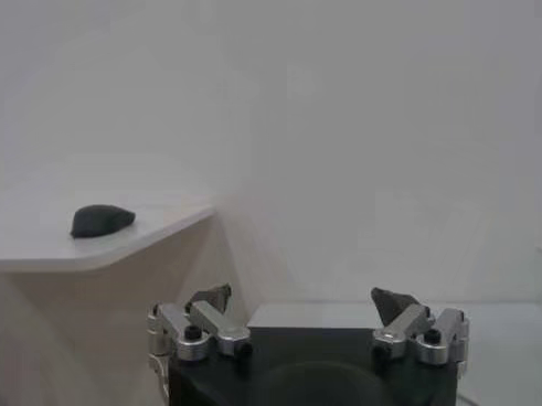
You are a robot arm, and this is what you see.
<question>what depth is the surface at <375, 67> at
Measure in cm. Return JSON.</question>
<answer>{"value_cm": 61.0}</answer>
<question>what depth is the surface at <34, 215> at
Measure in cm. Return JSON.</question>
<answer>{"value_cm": 80.3}</answer>
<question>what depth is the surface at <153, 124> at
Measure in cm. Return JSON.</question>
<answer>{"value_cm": 71.1}</answer>
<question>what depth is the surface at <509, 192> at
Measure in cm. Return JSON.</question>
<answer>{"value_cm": 60.2}</answer>
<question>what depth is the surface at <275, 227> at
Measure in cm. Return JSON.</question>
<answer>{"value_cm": 70.1}</answer>
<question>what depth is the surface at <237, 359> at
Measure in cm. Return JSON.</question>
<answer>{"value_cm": 14.8}</answer>
